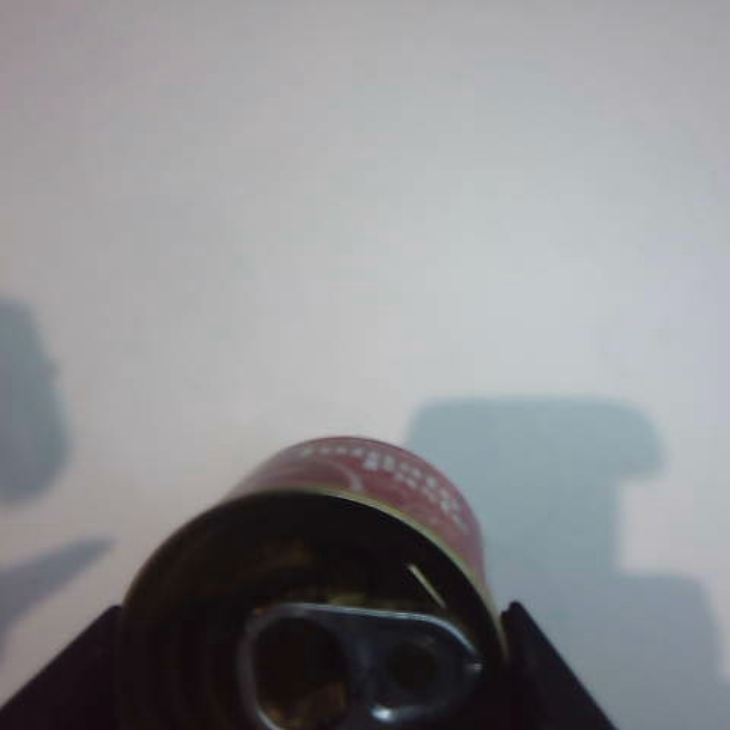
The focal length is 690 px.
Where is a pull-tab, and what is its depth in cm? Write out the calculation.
Pixel: (335, 668)
Edges: (239, 666), (481, 666)
Span in the image = 481 − 239 = 242 px
Actual span ≈ 3.3 cm
Distance from the camera = focal length × actual span ÷ span in the image = 690 × 3.3 ÷ 242 = 9.4 cm
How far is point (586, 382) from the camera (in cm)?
25.1
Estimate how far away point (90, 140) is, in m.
0.317
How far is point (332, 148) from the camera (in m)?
0.296
